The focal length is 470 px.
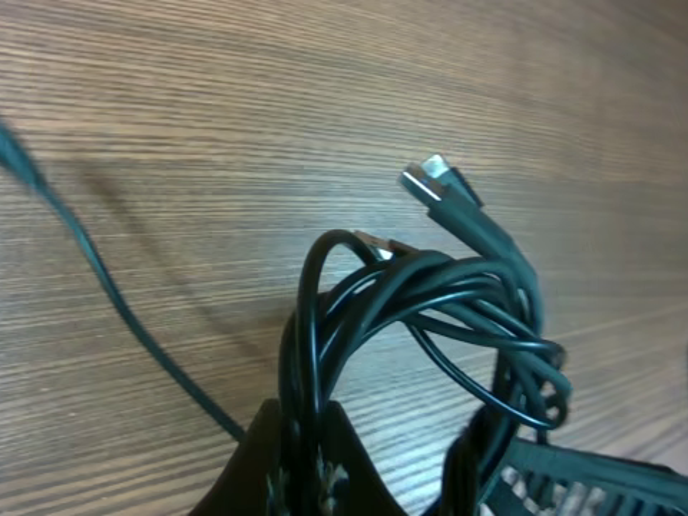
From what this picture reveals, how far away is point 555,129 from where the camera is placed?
1.173 ft

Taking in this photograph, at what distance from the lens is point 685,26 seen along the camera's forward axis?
0.474 m

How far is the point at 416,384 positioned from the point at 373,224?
0.101 m

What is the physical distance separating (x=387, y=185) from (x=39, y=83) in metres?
0.174

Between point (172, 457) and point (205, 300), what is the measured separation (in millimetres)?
71

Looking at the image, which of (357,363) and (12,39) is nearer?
(12,39)

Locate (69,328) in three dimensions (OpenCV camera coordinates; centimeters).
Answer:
(-10.9, 2.8, 17.5)

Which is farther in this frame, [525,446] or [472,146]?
[472,146]

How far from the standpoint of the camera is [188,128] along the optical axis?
20.0 cm

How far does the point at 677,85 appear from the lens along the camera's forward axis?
468 millimetres

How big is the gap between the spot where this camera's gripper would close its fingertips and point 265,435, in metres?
0.021

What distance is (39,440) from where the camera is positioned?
0.558 ft

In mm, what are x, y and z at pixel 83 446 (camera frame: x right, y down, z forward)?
(-106, 77, 179)

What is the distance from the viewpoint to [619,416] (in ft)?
1.389

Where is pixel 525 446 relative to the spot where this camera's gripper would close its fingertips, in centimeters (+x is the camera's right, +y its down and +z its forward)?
(7.2, 3.1, 7.1)

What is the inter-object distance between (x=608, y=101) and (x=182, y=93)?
354mm

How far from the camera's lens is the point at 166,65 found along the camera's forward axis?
0.638 ft

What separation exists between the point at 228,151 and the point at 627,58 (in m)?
0.376

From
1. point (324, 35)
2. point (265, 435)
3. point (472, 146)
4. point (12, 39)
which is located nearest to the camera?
point (265, 435)

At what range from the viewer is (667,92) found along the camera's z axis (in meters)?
0.457

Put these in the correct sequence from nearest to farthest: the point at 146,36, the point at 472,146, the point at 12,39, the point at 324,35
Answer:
the point at 12,39, the point at 146,36, the point at 324,35, the point at 472,146

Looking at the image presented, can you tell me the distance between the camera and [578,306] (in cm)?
38.2

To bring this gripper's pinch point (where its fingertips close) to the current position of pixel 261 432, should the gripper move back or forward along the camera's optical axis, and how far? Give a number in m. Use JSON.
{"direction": "back", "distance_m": 0.019}

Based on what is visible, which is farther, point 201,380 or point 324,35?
point 324,35

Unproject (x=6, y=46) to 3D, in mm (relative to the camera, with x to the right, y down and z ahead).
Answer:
(-125, -79, 161)

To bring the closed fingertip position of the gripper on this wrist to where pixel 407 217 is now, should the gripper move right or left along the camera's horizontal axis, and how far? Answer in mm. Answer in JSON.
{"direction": "right", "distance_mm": 46}

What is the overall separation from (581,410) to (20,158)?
1.366 ft
